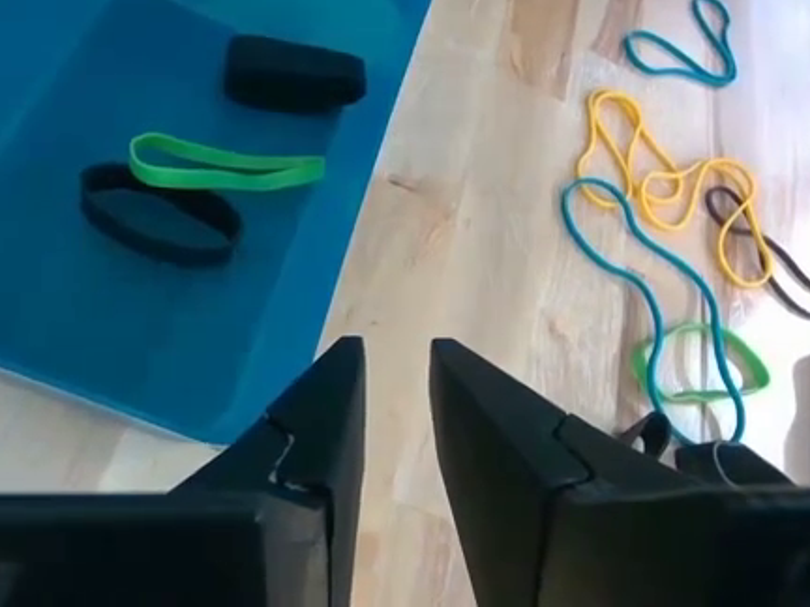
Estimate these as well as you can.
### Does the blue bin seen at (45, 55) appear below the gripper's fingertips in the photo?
No.

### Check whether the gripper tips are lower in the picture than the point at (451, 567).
No.

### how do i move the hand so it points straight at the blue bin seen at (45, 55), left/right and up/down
Shift 4.8 in to the left and 2.0 in up.

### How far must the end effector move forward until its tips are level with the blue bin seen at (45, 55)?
Roughly 5.5 in ahead of the tips.

